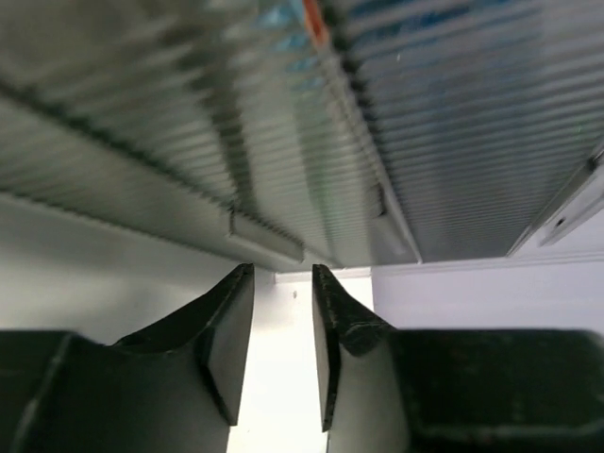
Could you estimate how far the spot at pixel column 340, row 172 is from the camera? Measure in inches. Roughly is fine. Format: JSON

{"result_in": 5}

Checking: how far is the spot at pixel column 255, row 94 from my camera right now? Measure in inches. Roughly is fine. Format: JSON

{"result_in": 3}

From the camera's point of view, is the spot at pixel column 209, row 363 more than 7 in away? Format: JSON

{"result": false}

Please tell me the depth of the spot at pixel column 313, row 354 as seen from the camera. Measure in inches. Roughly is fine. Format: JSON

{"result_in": 14}

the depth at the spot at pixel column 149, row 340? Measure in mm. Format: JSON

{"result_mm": 72}

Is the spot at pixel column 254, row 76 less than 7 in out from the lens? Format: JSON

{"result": true}

